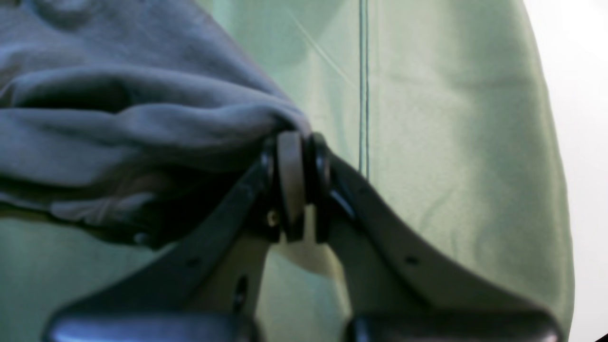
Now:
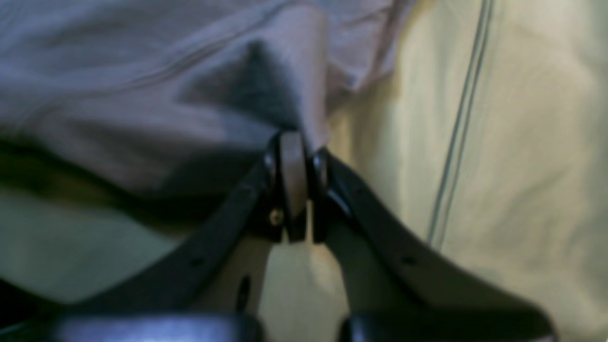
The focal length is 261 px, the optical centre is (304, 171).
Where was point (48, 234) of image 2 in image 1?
out of view
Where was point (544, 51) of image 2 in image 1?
[418, 90]
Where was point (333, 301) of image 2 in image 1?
out of view
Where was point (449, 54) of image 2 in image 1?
[341, 108]
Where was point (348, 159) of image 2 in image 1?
hidden
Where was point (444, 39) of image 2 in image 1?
[334, 96]
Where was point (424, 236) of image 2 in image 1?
hidden
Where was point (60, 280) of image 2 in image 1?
out of view
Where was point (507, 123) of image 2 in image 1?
[401, 157]
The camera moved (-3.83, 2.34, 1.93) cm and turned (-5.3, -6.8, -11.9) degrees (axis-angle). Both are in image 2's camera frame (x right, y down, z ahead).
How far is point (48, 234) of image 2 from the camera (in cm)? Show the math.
In image 1: out of view, so can't triangulate
Depth by eye: about 17.1 cm
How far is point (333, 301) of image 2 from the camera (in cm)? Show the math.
In image 1: out of view, so can't triangulate
Depth by eye: about 17.4 cm
